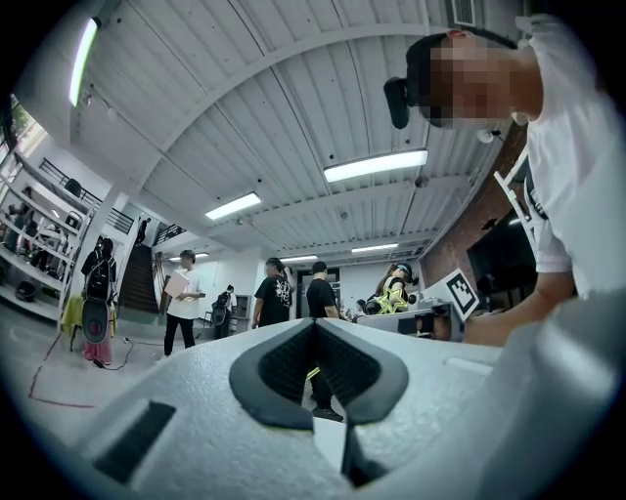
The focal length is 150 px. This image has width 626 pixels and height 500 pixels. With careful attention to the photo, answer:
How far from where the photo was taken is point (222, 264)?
442.1 cm

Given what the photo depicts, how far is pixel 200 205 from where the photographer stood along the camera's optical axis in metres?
2.663

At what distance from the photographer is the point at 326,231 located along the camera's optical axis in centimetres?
375.5

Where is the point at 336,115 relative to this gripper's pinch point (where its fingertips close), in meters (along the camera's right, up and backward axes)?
(0.258, 1.551, -1.199)

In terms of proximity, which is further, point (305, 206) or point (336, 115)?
point (305, 206)

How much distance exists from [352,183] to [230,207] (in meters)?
2.001

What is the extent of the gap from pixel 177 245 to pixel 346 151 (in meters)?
5.874

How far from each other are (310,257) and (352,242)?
1.301m

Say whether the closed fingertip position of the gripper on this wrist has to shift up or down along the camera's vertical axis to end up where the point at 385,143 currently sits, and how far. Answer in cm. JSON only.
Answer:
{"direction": "up", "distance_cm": 142.6}

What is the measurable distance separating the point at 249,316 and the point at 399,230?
4.442 m

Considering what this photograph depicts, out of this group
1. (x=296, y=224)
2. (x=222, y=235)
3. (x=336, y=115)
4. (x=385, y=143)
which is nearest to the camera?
(x=336, y=115)

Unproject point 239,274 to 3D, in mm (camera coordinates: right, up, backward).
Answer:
(-2214, -780, -4114)

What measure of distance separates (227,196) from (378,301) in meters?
2.929

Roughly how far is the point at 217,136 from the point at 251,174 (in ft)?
2.463

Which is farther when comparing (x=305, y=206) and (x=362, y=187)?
(x=305, y=206)

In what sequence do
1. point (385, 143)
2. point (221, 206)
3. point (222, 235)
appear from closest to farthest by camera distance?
1. point (385, 143)
2. point (221, 206)
3. point (222, 235)

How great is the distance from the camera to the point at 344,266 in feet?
16.291

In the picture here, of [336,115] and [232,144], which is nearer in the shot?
[336,115]

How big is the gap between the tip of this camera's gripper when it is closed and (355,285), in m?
4.896

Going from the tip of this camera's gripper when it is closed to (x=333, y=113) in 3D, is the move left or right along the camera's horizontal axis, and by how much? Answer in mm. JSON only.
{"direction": "right", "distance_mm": 212}

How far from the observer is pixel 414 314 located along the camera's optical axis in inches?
6.18

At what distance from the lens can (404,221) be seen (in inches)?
122.29

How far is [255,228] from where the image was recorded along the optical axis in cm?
344.2

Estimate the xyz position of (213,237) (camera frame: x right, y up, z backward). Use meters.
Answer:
(-2.834, 0.320, -3.743)

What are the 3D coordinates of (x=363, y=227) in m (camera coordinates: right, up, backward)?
(1.233, 0.540, -3.497)

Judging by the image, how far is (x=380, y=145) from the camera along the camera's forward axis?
158.9 cm

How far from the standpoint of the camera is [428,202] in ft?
8.339
